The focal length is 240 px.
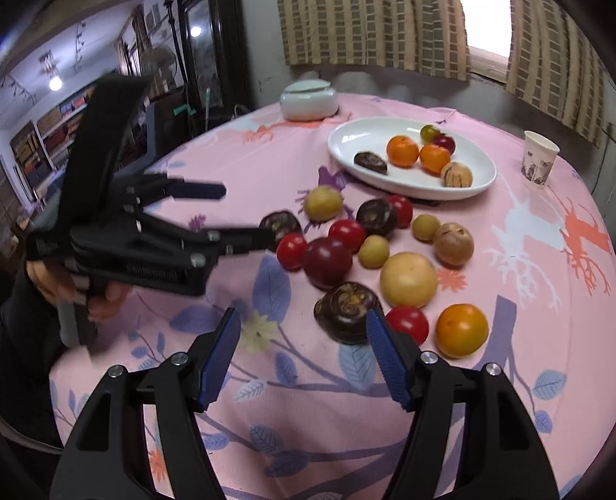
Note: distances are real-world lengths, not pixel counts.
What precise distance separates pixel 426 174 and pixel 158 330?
358 millimetres

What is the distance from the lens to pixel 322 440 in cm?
11.2

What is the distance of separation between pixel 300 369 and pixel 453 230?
167mm

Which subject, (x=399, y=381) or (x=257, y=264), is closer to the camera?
(x=399, y=381)

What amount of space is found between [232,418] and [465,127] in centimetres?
62.2

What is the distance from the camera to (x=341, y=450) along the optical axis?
105 mm

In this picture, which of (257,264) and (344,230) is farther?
(257,264)

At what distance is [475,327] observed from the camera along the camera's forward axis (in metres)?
0.12

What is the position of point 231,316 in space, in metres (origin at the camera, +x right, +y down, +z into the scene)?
(-0.035, 0.031, 0.107)

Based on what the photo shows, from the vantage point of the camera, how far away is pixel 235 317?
11.1 cm

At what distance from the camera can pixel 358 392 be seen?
131 millimetres

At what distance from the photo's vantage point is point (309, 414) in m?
0.12

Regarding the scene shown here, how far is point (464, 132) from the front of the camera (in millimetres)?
368

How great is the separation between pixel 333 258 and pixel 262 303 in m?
0.07

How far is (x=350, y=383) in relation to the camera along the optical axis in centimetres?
13.7

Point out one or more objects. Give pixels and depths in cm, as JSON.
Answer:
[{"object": "dark fruit", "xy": [347, 310], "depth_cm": 15.0}]

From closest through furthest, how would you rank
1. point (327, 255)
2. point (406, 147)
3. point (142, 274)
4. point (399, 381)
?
point (399, 381) < point (142, 274) < point (327, 255) < point (406, 147)

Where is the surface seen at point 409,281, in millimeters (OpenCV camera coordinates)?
(74, 22, 156)
